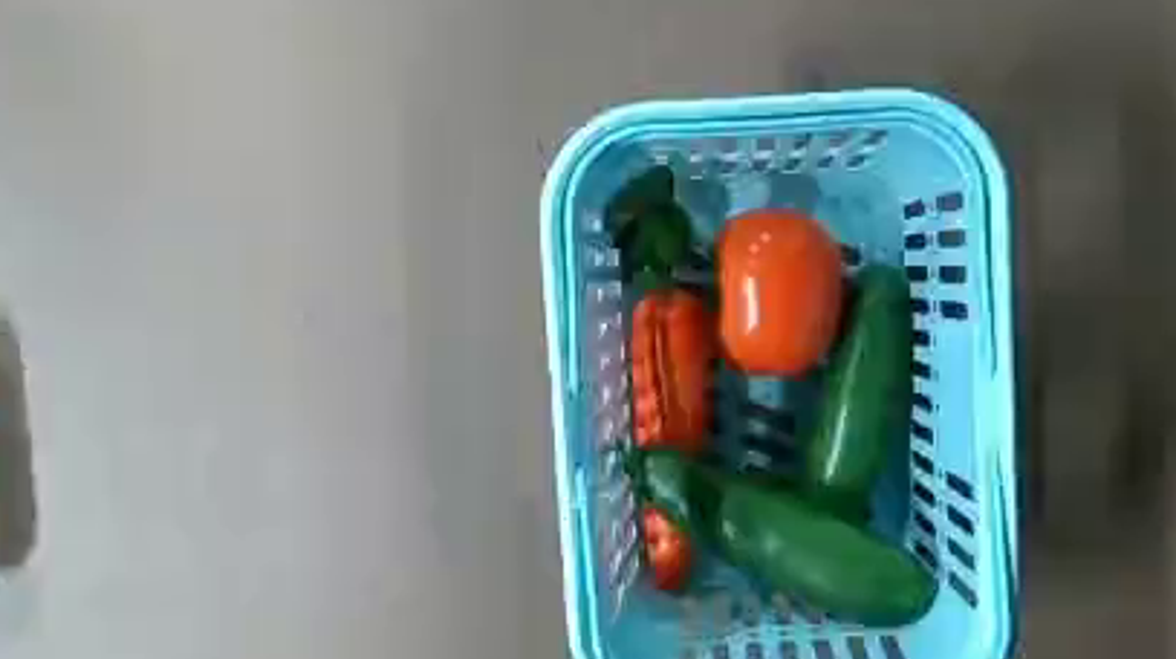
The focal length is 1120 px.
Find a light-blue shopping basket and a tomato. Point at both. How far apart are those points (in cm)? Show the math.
Light-blue shopping basket: pixel (593, 657), depth ≈ 48.4 cm
Tomato: pixel (781, 287), depth ≈ 54.8 cm
Gap in the image plane ≈ 18.6 cm
Depth gap = 54.8 − 48.4 = 6.4 cm
Total distance = √(gap in the image plane² + depth gap²) = √(18.6² + 6.4²) = 19.7 cm
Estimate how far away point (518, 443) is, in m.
0.636
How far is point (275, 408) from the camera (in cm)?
63.3
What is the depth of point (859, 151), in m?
0.549
